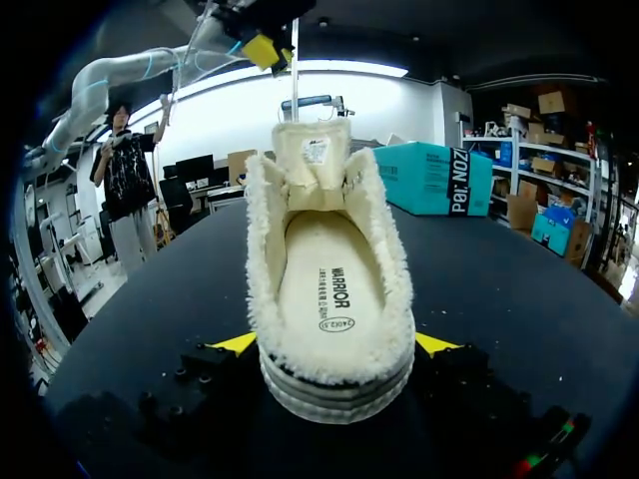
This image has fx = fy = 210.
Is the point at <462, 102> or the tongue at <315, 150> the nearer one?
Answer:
the tongue at <315, 150>
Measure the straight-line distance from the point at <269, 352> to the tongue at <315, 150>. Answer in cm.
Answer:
14.4 cm
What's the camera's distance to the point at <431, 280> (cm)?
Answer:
17.5 cm
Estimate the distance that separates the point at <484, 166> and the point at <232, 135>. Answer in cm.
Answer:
335.5 cm
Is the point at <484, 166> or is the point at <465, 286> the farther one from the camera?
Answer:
the point at <484, 166>
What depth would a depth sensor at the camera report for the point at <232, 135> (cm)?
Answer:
258.1 cm
